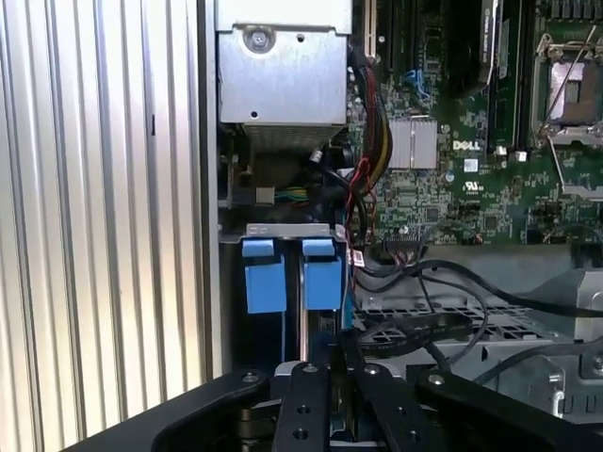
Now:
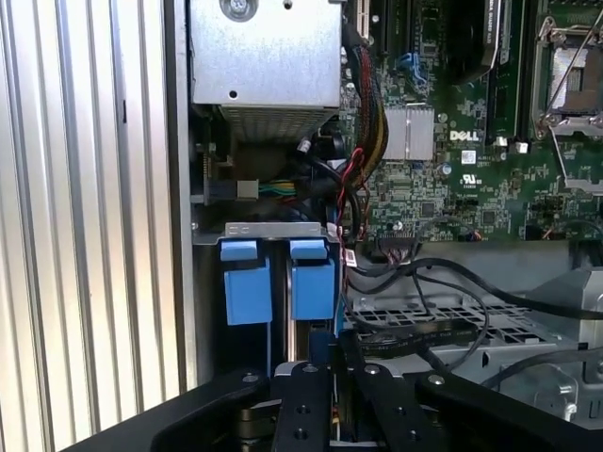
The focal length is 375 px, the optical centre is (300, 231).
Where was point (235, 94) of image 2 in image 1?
[255, 114]
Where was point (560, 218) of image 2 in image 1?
[559, 223]
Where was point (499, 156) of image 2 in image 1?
[500, 164]
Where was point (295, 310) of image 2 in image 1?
[307, 301]
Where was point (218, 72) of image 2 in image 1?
[241, 95]
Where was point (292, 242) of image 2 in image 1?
[304, 241]
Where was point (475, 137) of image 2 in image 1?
[477, 147]
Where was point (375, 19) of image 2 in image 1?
[381, 39]
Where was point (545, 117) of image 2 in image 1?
[543, 127]
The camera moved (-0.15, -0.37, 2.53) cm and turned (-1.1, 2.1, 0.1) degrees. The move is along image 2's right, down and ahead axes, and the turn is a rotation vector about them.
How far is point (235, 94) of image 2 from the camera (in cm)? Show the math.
In image 1: (255, 114)
Lens distortion: small
Corrected for the turn = (255, 114) rotated by (1.1, -2.1, -0.1) degrees = (240, 106)
Parallax in y = 106 - 94 = 12 px
Pixels from centre = 106 - 231 = -125 px
Depth = (focal length · move down - pixels from centre · move ahead) / parallax = (375 · (-0.37) - (-125) · 2.53) / 12 = (-138.75 - (-316.25)) / 12 = 177.5 / 12 = 14.8 cm
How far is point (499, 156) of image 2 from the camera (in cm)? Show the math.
In image 1: (500, 164)
Lens distortion: small
Corrected for the turn = (500, 164) rotated by (1.1, -2.1, -0.1) degrees = (483, 158)
Parallax in x = 483 - 499 = -16 px
Pixels from centre = 483 - 300 = 183 px
Depth = (focal length · move right - pixels from centre · move ahead) / parallax = (375 · (-0.15) - 183 · 2.53) / (-16) = (-56.25 - 462.99) / (-16) = -519.24 / (-16) = 32.5 cm
